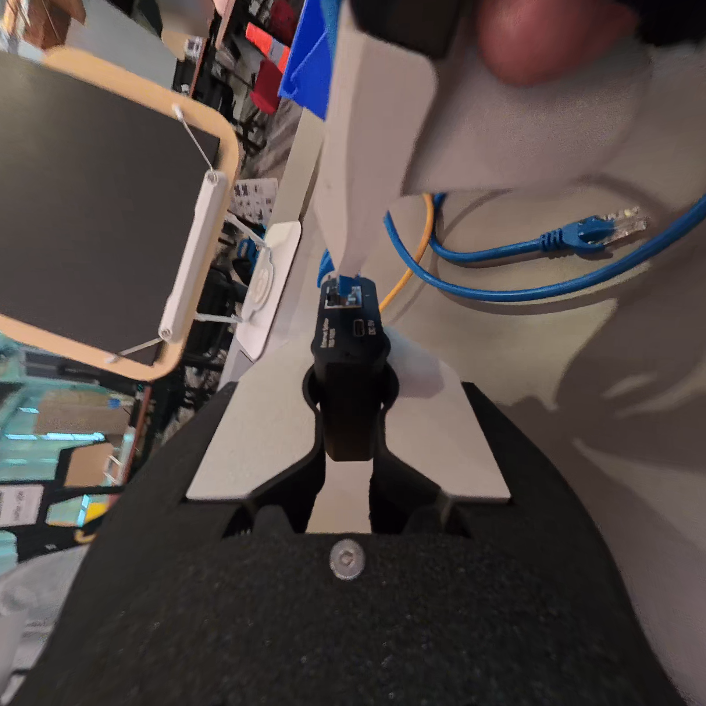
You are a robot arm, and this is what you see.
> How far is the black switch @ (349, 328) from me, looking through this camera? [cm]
9.2
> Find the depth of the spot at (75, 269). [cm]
35.6
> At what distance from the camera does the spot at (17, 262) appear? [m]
0.356
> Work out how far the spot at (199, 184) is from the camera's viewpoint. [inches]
13.6
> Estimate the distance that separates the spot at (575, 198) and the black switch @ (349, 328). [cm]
15.5
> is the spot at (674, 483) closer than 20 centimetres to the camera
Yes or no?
Yes
